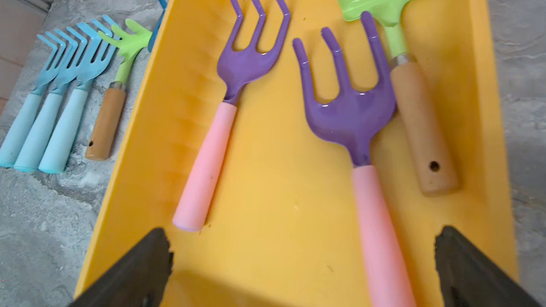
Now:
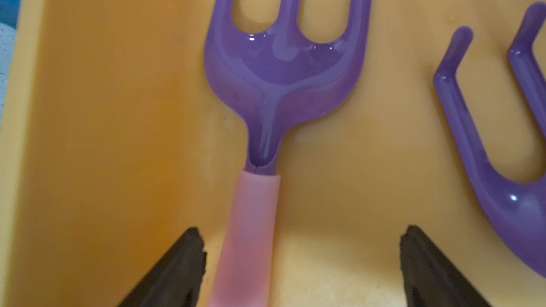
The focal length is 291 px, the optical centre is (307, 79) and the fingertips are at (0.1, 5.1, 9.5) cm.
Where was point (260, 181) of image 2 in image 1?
[223, 105]
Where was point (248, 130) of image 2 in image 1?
[226, 87]
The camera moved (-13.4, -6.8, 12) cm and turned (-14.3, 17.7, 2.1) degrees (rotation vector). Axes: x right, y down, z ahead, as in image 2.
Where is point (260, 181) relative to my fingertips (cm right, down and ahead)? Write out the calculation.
Match in image 1: (223, 105)
Lens distortion: small
With the camera's turn undone = (223, 105) rotated by (14.3, -17.7, -2.1) degrees = (110, 35)
Disparity in x = 110 - 260 = -150 px
Pixels from centre = 110 - 307 = -197 px
Depth = (focal length × move right - pixels from centre × move ahead) / disparity = (291 × (-13.4) - (-197) × 12) / (-150) = (-3899.4 - (-2364)) / (-150) = -1535.4 / (-150) = 10.2 cm
Right of the camera ≈ -1.6 cm
Down from the camera ≈ 3.3 cm
Offset = (right, down, depth) - fingertips = (-1.6, 3.3, 10.2) - (0.1, 5.1, 9.5) = (-1.7, -1.8, 0.7) cm
Between the fingers? maybe
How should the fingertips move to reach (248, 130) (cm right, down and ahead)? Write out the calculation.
Match in image 1: (226, 87)
Lens distortion: small
With the camera's turn undone = (226, 87) rotated by (14.3, -17.7, -2.1) degrees = (111, 14)
Disparity in x = 111 - 248 = -137 px
Pixels from centre = 111 - 307 = -196 px
Depth = (focal length × move right - pixels from centre × move ahead) / disparity = (291 × (-13.4) - (-196) × 12) / (-137) = (-3899.4 - (-2352)) / (-137) = -1547.4 / (-137) = 11.3 cm
Right of the camera ≈ -2.3 cm
Down from the camera ≈ 1.8 cm
Offset = (right, down, depth) - fingertips = (-2.3, 1.8, 11.3) - (0.1, 5.1, 9.5) = (-2.4, -3.3, 1.8) cm
Between the fingers? no
